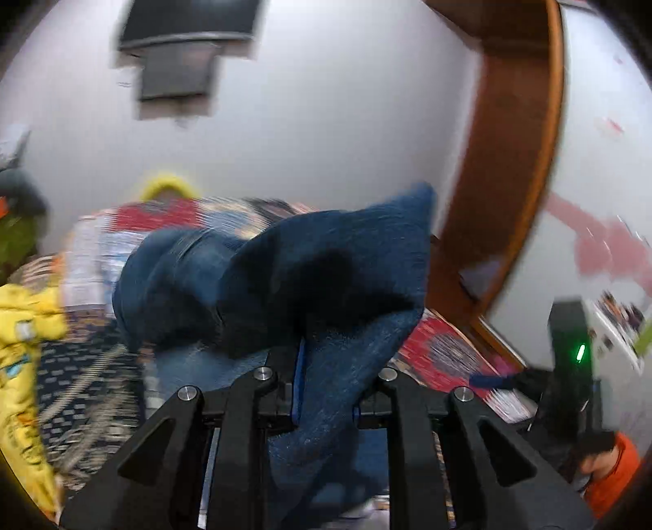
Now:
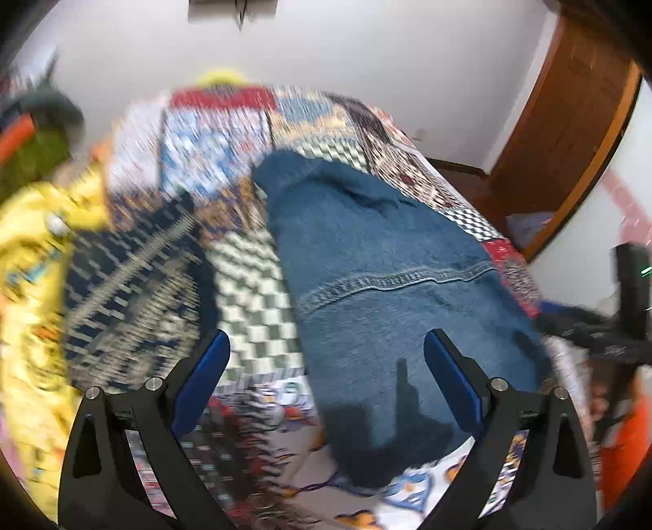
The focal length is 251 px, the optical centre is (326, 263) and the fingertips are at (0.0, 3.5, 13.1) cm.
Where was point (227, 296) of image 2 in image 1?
[154, 409]
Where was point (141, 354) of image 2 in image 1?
[97, 448]
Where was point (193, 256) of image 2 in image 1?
[132, 373]
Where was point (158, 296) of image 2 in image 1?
[107, 405]
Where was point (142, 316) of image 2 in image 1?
[96, 420]
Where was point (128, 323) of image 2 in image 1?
[86, 425]
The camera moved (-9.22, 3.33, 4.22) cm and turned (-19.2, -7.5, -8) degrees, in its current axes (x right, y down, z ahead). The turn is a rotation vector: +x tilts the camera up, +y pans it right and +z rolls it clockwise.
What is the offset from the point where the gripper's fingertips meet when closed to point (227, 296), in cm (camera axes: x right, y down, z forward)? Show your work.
Match in image 1: (154, 409)
Lens distortion: too large to triangulate
Estimated depth ≈ 23.2 cm
Right of the camera ≈ -9.8 cm
Down from the camera ≈ 3.3 cm
Offset = (right, down, depth) - fingertips = (-9.8, 3.3, 23.2) - (0.0, 3.5, 13.1) = (-9.8, -0.2, 10.1) cm
Between the fingers? no
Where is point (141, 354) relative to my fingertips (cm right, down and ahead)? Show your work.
Match in image 1: (97, 448)
Lens distortion: too large to triangulate
Estimated depth ≈ 18.3 cm
Right of the camera ≈ -18.1 cm
Down from the camera ≈ 8.9 cm
Offset = (right, down, depth) - fingertips = (-18.1, 8.9, 18.3) - (0.0, 3.5, 13.1) = (-18.1, 5.4, 5.2) cm
Between the fingers? no
